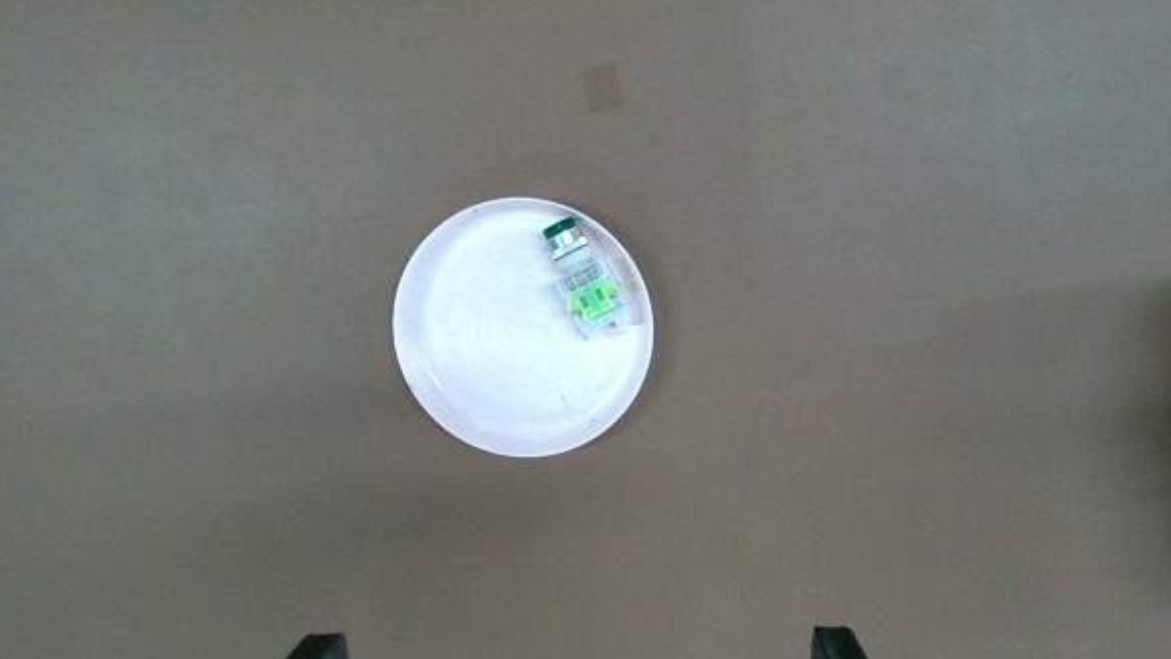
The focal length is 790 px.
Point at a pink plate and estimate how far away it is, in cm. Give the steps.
Position in the image: (490, 389)
Opposite edges: (393, 328), (656, 328)
Size in the image = 656 − 393 = 263 px
Actual size ≈ 18.8 cm
Depth = focal length × actual size ÷ size in the image = 790 × 18.8 ÷ 263 = 56.5 cm
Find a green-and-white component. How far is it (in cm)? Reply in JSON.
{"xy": [583, 286], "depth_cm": 53.3}
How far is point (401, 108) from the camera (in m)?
0.547
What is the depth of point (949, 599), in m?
0.587
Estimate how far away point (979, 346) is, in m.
0.555
